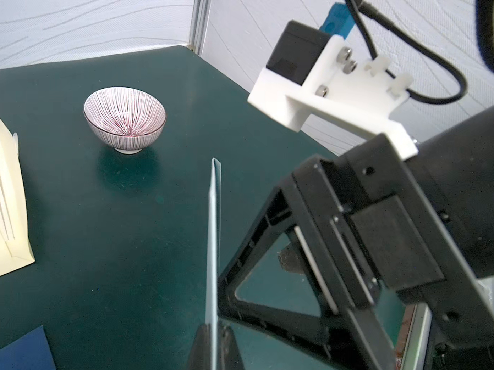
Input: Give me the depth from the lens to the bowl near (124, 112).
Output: 15.1 inches
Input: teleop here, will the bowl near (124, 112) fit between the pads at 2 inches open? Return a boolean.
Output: false
